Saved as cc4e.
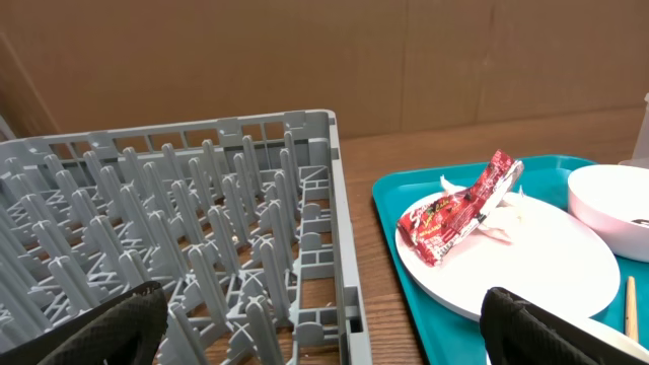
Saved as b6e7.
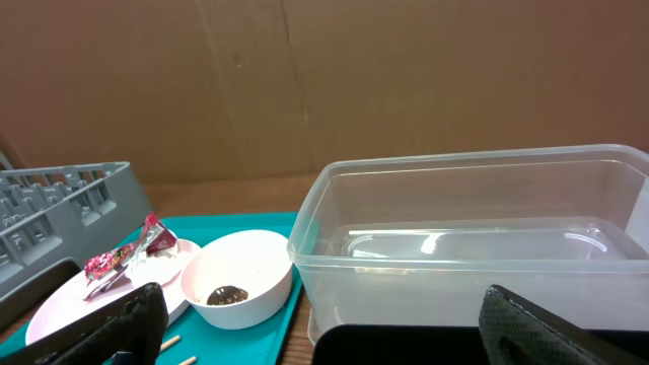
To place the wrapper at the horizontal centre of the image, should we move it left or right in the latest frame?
Right.
